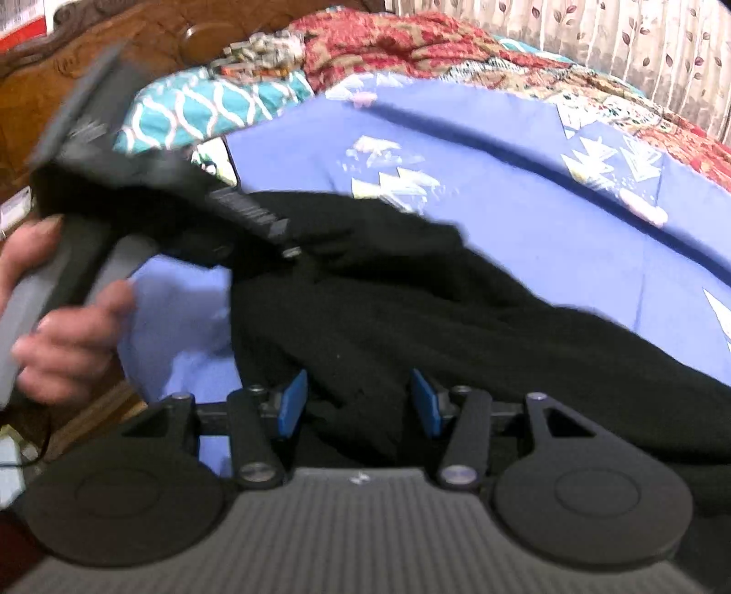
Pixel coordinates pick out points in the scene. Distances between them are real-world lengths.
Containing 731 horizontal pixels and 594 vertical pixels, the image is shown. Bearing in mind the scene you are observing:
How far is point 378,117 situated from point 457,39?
16.60 inches

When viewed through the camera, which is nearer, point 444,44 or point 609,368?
point 609,368

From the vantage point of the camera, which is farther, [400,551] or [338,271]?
[338,271]

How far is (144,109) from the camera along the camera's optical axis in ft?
1.738

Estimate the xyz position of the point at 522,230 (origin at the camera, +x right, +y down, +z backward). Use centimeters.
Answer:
(18.1, -6.9, -33.2)

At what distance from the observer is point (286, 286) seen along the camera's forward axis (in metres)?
0.170

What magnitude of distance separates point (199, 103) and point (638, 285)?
31.86 inches

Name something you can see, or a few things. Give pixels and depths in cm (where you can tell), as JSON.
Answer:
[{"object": "red patterned quilt", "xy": [411, 41], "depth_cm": 72.5}, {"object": "sheet", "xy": [525, 219], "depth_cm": 34.9}, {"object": "pants", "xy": [457, 329], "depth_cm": 17.4}, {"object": "wooden headboard", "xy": [136, 36]}, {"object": "teal patterned pillow", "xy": [205, 109], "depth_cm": 59.1}]

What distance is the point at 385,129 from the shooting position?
0.577 m

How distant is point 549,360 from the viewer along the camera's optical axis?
0.162m

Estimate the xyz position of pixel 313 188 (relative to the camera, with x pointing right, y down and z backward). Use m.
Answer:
(-0.051, -0.127, -0.392)

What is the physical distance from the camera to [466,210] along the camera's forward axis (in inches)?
14.12

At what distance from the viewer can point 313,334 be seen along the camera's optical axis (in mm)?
160

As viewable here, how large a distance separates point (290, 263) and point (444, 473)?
138mm

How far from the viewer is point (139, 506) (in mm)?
40

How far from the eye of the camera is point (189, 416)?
7.6 cm

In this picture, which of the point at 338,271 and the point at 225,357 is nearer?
the point at 338,271

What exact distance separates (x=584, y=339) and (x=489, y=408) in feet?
0.435
